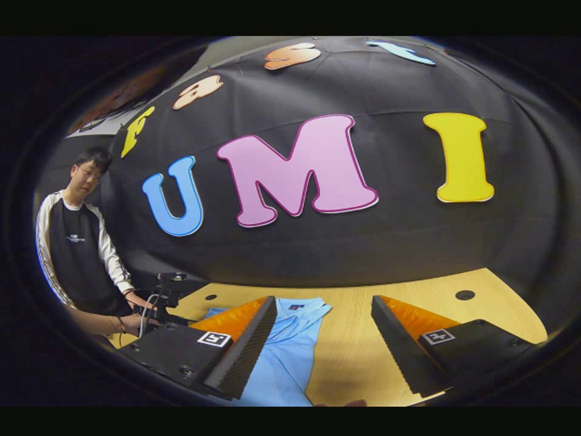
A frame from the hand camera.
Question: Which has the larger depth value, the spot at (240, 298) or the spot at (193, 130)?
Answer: The spot at (240, 298)

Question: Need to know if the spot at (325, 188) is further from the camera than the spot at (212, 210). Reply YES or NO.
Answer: NO

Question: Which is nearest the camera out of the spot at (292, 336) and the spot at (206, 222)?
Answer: The spot at (292, 336)

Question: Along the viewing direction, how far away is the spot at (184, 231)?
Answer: 0.583 m

